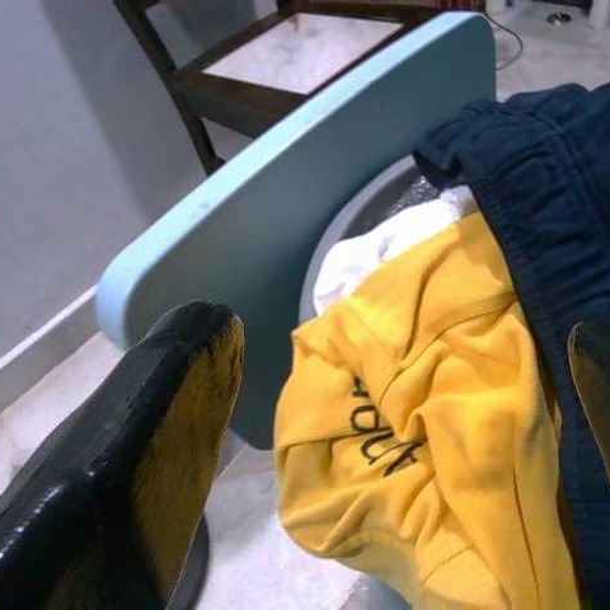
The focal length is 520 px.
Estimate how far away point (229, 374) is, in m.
0.095
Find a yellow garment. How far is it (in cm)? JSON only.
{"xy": [408, 421], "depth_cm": 22.4}
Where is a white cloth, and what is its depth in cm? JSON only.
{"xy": [376, 248], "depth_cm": 29.5}
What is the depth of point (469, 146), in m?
0.252
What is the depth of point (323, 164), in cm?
34.1
